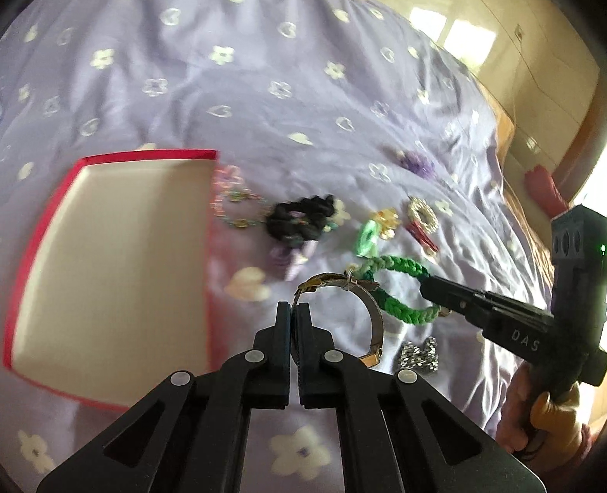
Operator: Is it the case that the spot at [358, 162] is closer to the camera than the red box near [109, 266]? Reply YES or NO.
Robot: NO.
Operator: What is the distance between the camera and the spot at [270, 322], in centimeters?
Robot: I'd say 18.3cm.
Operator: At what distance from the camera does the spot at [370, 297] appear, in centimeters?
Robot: Around 13.4cm.
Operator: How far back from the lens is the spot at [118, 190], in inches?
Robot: The depth is 8.8in.
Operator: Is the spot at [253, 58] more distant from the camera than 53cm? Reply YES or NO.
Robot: NO.
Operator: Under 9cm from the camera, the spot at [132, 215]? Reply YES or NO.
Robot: NO.
